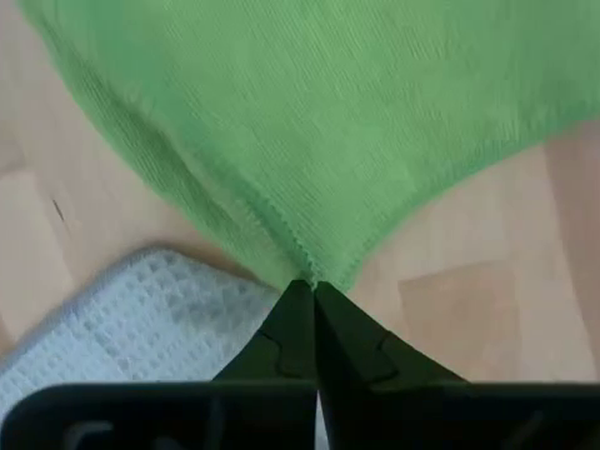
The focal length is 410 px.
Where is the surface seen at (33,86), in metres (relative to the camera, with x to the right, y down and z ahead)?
(-0.109, -0.056, 0.158)

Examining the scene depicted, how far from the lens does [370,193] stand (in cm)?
16.1

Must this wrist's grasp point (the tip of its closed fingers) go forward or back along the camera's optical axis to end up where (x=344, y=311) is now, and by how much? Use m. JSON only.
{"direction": "back", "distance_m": 0.024}

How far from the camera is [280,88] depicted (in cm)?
15.3

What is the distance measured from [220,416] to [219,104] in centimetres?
13.5

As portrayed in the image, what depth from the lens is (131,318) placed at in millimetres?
168

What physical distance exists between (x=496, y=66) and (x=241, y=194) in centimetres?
10.6

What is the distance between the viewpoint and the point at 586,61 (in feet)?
0.49

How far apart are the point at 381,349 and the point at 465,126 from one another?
11.6 centimetres

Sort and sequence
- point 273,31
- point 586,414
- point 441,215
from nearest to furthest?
point 586,414
point 273,31
point 441,215

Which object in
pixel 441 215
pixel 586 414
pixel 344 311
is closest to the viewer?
pixel 586 414

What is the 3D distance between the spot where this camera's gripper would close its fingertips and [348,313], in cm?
2.5

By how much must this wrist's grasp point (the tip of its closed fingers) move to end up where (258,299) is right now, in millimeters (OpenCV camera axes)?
(-22, 11, 56)

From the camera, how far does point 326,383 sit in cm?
8.5

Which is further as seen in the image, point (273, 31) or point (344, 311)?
point (273, 31)

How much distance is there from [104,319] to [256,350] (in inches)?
5.21

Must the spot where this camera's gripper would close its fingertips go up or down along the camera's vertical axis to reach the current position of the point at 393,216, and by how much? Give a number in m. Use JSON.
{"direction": "up", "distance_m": 0.022}

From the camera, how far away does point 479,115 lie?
0.513 feet

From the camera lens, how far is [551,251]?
6.81 inches

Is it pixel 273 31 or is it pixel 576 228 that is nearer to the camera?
pixel 273 31

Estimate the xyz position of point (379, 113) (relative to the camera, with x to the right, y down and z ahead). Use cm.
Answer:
(3.0, -4.3, 15.6)

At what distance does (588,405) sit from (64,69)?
180mm

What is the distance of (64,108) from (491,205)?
0.588ft

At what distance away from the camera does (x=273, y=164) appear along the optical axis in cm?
15.6

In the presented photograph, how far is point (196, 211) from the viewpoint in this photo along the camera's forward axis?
0.16 m

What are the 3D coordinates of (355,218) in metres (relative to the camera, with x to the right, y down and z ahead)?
(0.022, -0.003, 0.162)

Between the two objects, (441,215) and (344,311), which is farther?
(441,215)
